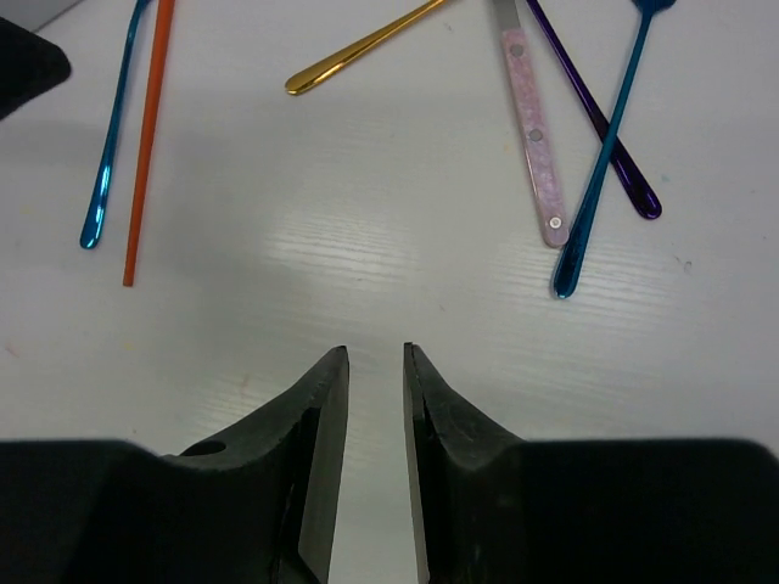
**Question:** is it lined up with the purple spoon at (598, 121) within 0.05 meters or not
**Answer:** no

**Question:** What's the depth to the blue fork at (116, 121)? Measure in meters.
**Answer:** 0.29 meters

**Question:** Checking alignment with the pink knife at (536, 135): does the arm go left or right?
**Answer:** right

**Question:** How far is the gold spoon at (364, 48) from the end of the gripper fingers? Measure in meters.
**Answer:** 0.20 meters

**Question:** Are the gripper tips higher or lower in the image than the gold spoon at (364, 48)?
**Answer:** lower

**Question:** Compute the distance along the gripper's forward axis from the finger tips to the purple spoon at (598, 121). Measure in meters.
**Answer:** 0.15 meters

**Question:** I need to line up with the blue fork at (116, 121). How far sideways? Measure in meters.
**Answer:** 0.16 meters to the left

